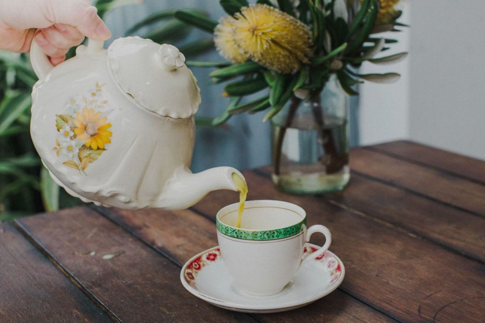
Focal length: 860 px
between the white teacup at (265, 244) and the glass vase which is further from camera
Answer in JSON.
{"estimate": "glass vase"}

Along the viewing direction, how far away is the saucer at (236, 299)? I need it in centimeters. A rough figure will do. Answer in JSON.
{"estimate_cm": 80}

Which of these two is further from the camera: the teapot lid, the surface at (79, 230)? Answer in JSON.
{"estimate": "surface at (79, 230)"}

What's the range from the camera to the ceramic teapot at (121, 125)? I need it in centimeters. A rough figure will do. Answer in JSON.
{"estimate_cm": 74}

ok so the surface at (101, 269) and the surface at (278, 138), which one is further away from the camera in this shot
Answer in JSON.
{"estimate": "surface at (278, 138)"}

